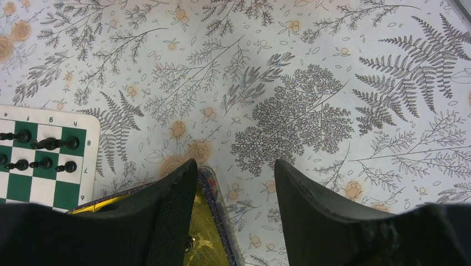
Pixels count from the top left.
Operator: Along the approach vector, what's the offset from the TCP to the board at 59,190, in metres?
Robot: Close to 0.068 metres.
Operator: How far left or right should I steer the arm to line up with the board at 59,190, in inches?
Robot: 9.5 inches to the left, roughly.
